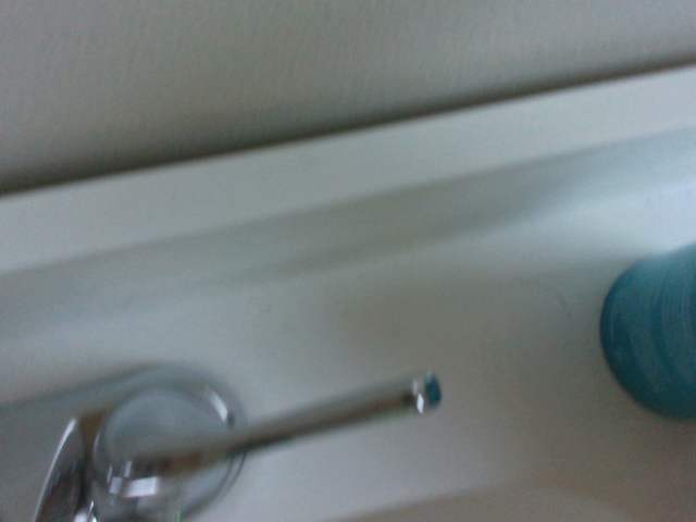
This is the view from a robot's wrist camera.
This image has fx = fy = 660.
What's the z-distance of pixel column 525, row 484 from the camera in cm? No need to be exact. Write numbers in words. Twenty-five centimetres.
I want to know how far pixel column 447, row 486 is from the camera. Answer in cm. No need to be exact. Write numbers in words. Twenty-four centimetres.
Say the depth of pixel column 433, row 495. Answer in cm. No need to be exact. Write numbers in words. Twenty-four centimetres.
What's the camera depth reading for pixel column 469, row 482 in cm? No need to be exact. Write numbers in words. Twenty-four centimetres.
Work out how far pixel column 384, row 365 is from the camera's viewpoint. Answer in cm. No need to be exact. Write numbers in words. Twenty-five centimetres.
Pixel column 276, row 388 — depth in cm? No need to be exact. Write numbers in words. Twenty-four centimetres.
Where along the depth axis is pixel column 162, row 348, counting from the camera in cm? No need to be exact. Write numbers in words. Twenty-four centimetres.
